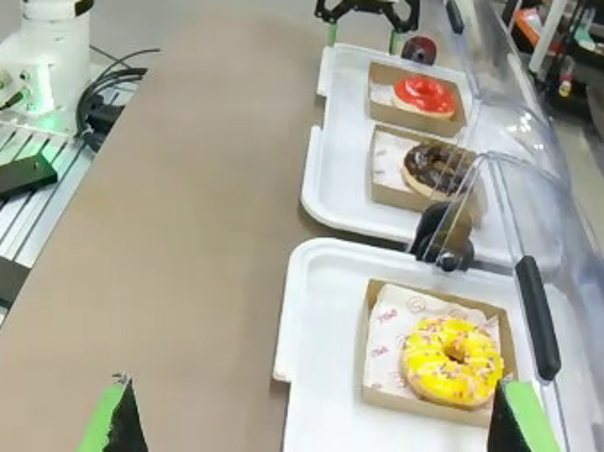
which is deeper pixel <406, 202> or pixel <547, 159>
pixel <406, 202>

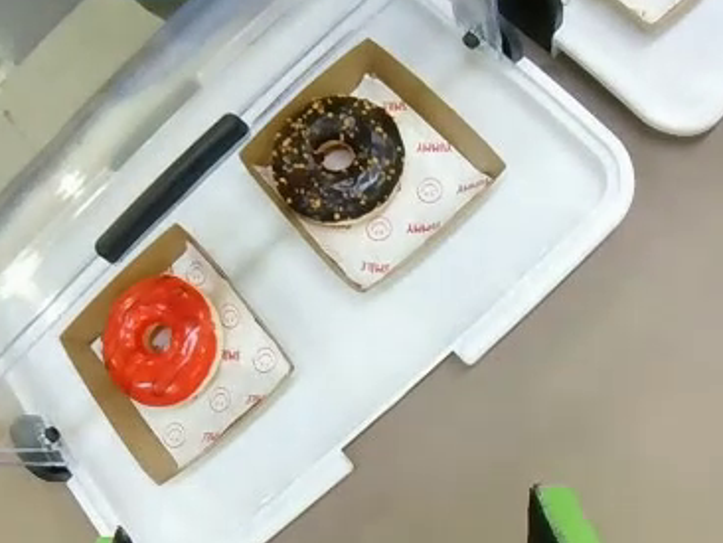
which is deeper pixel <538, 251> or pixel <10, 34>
pixel <10, 34>

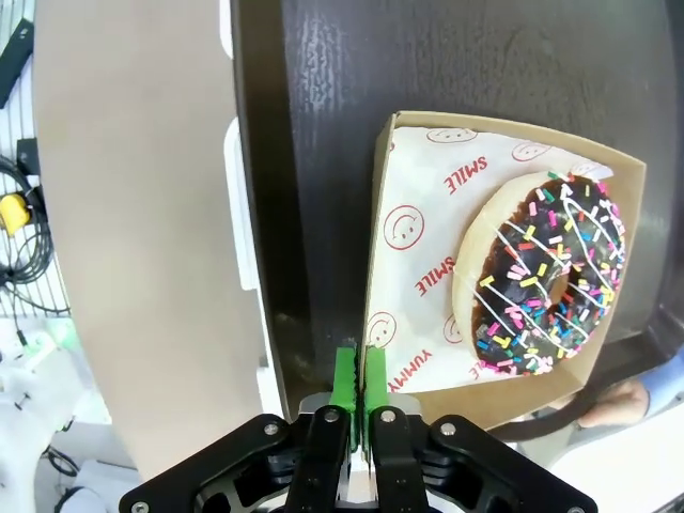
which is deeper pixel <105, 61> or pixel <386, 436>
pixel <105, 61>

